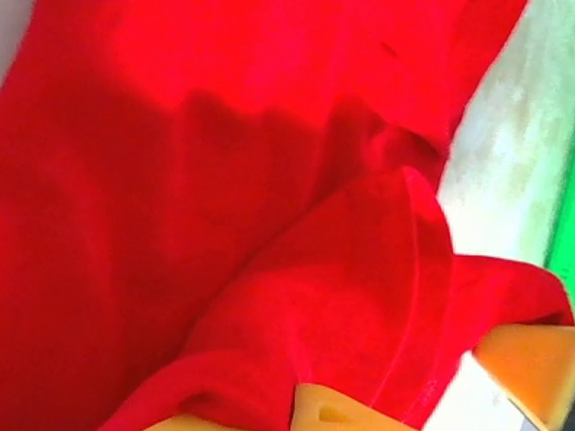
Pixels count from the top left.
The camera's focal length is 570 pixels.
- Can you tell how far the surface at (288, 180) is from the camera? [centimeters] Format: JSON
- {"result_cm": 17.6}
- How far is the surface at (394, 57) from where the picture was taken? [centimeters] Format: JSON
- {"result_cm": 20.6}
- Find the distance between the surface at (545, 195) and the camera. [centimeters] Format: JSON
- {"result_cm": 46.8}
- Need depth of the surface at (337, 427) from the camera. [centimeters] Format: JSON
- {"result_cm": 7.7}
- What distance separates the surface at (394, 57) from the surface at (270, 34)? [centimeters] Format: JSON
- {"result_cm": 6.4}
